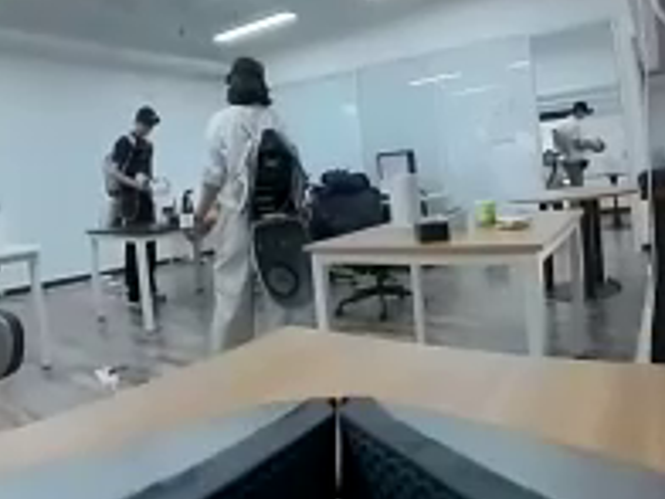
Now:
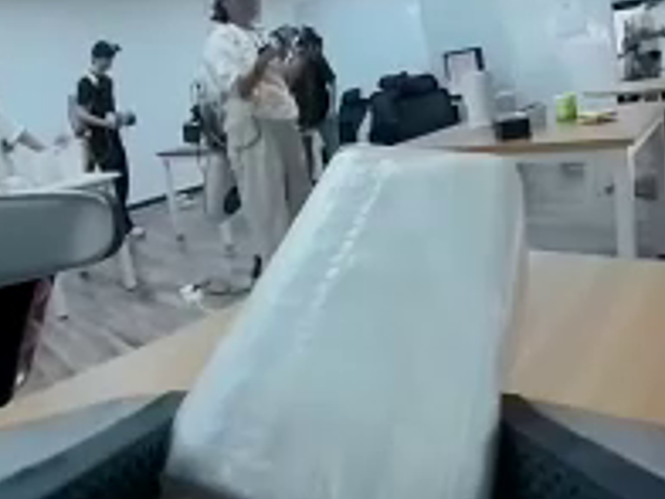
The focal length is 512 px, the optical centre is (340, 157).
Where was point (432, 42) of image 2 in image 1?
[367, 142]
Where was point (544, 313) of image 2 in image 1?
[430, 400]
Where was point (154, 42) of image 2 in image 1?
[92, 118]
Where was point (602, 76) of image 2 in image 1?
[527, 183]
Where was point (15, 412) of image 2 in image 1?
out of view
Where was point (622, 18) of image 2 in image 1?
[550, 128]
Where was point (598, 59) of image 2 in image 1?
[524, 166]
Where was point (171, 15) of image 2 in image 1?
[112, 93]
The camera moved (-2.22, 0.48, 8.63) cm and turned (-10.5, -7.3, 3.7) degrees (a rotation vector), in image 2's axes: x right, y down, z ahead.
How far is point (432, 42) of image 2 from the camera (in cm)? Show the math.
Match in image 1: (367, 142)
Lens distortion: small
Without the rotation = (367, 142) rotated by (10.5, 7.3, -3.7) degrees = (431, 42)
Disparity in x = 431 - 432 = -1 px, too small to triangulate
Depth by eye ~ 547.9 cm
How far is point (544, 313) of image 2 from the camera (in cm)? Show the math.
Match in image 1: (430, 400)
Lens distortion: too large to triangulate
Depth by eye ~ 54.5 cm
